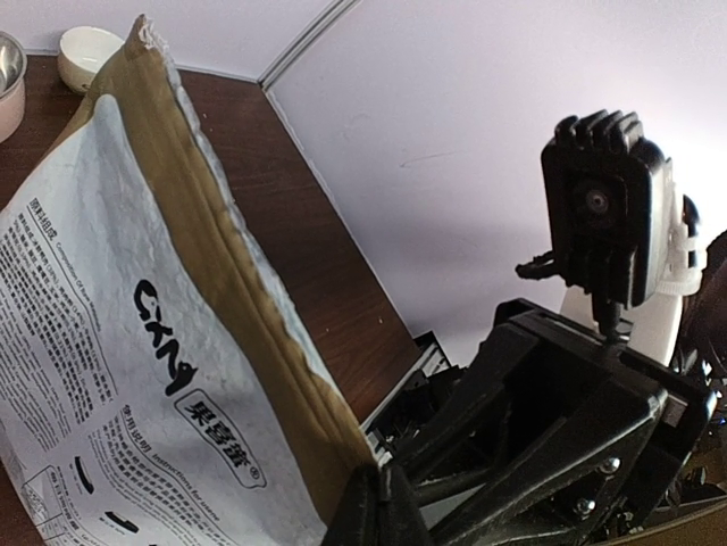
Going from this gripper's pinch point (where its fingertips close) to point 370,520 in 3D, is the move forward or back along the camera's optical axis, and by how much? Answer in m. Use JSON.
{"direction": "back", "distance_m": 0.024}

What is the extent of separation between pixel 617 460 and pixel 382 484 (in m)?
0.076

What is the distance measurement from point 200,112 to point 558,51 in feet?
2.126

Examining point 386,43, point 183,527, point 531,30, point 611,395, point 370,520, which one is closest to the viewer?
point 370,520

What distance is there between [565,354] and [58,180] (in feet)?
0.685

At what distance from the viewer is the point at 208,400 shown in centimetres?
11.8

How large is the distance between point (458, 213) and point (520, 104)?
0.798 ft

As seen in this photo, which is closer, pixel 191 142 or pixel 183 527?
pixel 191 142

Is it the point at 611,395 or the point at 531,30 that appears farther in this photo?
the point at 531,30

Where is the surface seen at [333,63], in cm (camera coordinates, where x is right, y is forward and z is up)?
(-8.8, 75.3, 48.9)

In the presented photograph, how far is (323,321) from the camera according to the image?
22.98 inches

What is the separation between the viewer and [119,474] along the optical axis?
0.433 feet

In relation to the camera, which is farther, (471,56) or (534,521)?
(471,56)

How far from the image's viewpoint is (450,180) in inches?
28.07

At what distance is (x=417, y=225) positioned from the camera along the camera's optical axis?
0.763 m

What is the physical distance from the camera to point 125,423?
0.132 meters

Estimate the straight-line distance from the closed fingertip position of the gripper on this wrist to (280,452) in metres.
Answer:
0.037

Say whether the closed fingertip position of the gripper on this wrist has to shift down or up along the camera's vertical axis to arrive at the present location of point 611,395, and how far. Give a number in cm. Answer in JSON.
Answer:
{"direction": "up", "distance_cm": 2.0}

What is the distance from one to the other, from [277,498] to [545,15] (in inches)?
31.20

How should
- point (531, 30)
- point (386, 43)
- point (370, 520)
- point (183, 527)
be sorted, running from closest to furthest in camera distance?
point (370, 520) < point (183, 527) < point (531, 30) < point (386, 43)

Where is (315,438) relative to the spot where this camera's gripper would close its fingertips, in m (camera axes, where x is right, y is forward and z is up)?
(-0.017, 0.004, 0.011)

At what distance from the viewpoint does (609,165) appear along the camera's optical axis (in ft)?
0.278

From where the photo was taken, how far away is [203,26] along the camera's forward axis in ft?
1.818

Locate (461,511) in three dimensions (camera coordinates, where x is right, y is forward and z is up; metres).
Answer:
(0.023, 0.085, -0.058)

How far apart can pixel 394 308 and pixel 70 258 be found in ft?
2.163

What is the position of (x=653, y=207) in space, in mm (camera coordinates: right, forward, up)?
(72, 80, 20)

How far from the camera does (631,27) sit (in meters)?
0.474
